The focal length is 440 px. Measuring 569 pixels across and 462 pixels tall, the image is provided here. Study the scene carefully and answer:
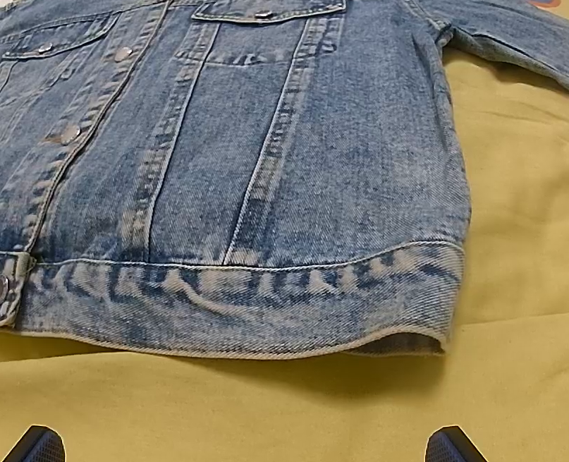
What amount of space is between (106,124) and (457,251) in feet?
0.717

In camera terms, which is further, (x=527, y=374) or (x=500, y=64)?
(x=500, y=64)

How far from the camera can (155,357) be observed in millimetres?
173

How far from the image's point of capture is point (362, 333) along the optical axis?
151mm

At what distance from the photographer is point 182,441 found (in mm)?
149

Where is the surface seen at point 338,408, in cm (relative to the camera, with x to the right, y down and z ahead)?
(2.1, 6.6, 15.3)

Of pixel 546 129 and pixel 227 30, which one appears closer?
pixel 546 129

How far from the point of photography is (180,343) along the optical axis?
174 mm

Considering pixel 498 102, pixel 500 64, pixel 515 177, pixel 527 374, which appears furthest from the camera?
pixel 500 64

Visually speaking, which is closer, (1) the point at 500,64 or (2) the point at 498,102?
(2) the point at 498,102

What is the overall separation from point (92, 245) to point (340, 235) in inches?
4.71

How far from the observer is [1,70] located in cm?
34.5

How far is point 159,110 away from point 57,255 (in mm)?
110

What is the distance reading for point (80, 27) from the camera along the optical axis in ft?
1.216

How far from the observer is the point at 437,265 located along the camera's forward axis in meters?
0.157

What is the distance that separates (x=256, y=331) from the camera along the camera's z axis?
6.63 inches

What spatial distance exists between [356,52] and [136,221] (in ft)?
0.628

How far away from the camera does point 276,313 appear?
17.1 cm

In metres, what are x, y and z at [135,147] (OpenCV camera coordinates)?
(-0.083, -0.049, 0.232)

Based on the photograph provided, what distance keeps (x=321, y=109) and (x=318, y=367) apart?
0.148m

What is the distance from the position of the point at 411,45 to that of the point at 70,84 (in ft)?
0.846

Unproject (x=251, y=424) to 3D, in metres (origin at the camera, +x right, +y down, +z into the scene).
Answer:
(-0.012, 0.073, 0.152)

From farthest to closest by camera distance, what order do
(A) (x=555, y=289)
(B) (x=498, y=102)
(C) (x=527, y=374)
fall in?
1. (B) (x=498, y=102)
2. (A) (x=555, y=289)
3. (C) (x=527, y=374)
